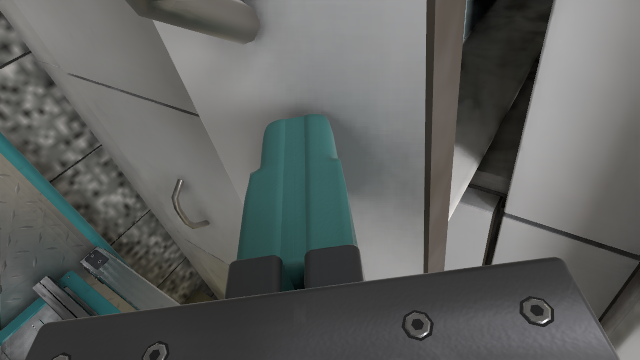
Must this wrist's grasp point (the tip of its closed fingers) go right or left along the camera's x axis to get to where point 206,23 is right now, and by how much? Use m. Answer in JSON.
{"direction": "left", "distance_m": 0.023}

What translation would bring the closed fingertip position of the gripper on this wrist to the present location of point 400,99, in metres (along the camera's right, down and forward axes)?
(0.024, -0.014, -0.034)

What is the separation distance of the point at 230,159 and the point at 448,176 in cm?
9.8

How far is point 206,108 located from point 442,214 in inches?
3.99

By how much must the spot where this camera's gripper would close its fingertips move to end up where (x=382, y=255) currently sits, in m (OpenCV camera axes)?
(0.030, 0.037, 0.026)

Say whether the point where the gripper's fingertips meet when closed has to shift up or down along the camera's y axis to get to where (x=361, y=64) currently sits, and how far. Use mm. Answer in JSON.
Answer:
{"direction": "up", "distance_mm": 23}

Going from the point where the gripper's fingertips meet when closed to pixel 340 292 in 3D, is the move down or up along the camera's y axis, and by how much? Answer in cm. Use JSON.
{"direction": "down", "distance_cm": 2.6}

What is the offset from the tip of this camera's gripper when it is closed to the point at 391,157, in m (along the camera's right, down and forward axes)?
(0.025, 0.000, -0.017)

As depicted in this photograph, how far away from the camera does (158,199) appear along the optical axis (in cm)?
78.2

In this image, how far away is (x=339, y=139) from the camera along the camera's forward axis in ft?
0.40

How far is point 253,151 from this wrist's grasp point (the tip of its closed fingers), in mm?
38

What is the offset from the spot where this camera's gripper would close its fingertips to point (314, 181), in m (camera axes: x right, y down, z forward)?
(0.003, 0.007, -0.036)

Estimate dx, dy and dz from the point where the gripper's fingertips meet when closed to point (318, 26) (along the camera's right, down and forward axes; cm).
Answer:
(0.4, -3.2, -3.4)

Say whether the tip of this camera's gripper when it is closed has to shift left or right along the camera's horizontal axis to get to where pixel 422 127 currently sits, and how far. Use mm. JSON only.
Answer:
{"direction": "right", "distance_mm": 31}

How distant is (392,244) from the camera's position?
5.79 inches

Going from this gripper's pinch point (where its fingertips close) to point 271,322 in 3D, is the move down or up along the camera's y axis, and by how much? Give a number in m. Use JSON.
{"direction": "down", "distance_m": 0.030}

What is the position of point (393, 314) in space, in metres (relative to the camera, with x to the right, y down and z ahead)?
(0.012, 0.022, 0.062)

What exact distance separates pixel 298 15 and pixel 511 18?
0.38 meters

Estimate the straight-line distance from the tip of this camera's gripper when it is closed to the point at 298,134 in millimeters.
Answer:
21

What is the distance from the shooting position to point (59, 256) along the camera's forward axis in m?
0.63
